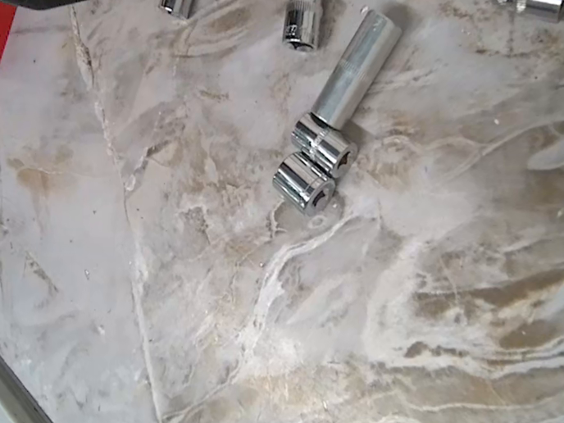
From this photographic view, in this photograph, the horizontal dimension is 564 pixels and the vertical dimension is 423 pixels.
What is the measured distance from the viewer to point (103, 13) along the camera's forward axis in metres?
0.33

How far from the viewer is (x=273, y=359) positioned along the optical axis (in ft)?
0.85

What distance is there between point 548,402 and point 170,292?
180 millimetres

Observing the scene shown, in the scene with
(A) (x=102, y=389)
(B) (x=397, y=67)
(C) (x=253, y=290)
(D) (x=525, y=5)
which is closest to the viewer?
(D) (x=525, y=5)

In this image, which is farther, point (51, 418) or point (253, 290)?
point (51, 418)

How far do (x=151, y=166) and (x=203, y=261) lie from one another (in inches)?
2.37

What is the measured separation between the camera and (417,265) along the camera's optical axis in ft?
0.75

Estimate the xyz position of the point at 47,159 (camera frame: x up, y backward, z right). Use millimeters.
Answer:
(30, -341, -144)

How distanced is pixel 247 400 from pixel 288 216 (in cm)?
8.4

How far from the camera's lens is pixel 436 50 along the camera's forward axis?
23.1 centimetres

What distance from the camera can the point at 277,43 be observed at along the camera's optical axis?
268mm

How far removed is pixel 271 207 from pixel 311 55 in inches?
2.76

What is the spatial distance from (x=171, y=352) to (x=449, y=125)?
0.17 metres

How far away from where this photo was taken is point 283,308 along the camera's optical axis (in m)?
0.26

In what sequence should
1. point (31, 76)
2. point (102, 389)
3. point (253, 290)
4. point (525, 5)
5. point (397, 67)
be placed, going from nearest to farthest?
point (525, 5) < point (397, 67) < point (253, 290) < point (102, 389) < point (31, 76)

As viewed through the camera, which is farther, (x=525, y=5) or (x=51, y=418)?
(x=51, y=418)

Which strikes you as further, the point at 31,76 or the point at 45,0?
the point at 31,76

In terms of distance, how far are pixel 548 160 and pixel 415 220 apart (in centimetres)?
5.5

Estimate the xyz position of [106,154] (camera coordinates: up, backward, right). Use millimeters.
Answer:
(31, -317, -101)

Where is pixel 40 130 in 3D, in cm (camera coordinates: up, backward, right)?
(4.8, -34.6, -15.1)

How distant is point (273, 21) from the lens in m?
0.27

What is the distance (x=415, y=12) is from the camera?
0.24m

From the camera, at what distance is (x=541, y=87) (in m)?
0.21
